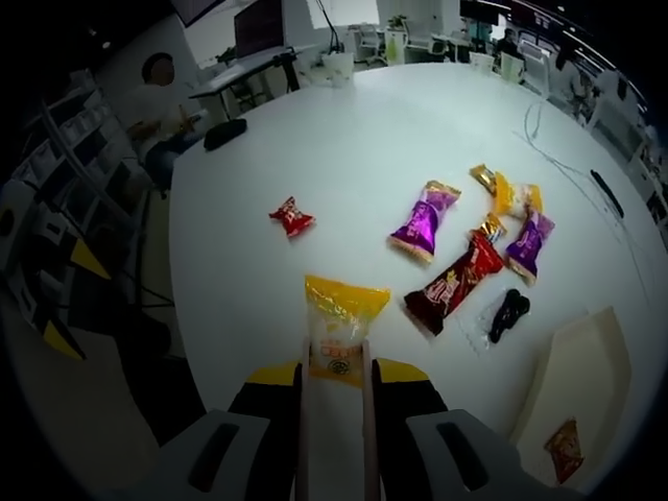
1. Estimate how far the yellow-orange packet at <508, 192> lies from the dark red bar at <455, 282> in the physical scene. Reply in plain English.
A straight line from the dark red bar at <455, 282> to the yellow-orange packet at <508, 192> would be 12.6 centimeters long.
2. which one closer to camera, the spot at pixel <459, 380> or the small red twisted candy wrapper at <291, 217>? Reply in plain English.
Comparing the spot at pixel <459, 380> and the small red twisted candy wrapper at <291, 217>, the smaller distance from the camera belongs to the spot at pixel <459, 380>.
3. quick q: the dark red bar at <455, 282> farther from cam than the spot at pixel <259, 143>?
No.
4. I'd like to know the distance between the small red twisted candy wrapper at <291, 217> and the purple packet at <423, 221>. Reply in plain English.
The estimated distance from the purple packet at <423, 221> to the small red twisted candy wrapper at <291, 217> is 11.9 centimeters.
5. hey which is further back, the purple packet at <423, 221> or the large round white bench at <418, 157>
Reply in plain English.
Between the purple packet at <423, 221> and the large round white bench at <418, 157>, the more distant from the lens is the large round white bench.
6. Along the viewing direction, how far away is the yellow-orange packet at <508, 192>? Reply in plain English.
The camera sees the yellow-orange packet at <508, 192> at a depth of 16.9 centimeters.
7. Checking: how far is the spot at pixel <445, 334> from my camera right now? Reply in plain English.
The photo places the spot at pixel <445, 334> at a depth of 14.3 centimeters.
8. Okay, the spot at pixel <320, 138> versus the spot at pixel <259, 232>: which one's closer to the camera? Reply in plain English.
Between the spot at pixel <320, 138> and the spot at pixel <259, 232>, the one that comes first in depth is the spot at pixel <259, 232>.
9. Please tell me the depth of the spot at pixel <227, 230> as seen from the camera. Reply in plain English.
From where the picture was taken, the spot at pixel <227, 230> is about 22.9 centimeters away.
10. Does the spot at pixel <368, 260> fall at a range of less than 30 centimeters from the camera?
Yes.
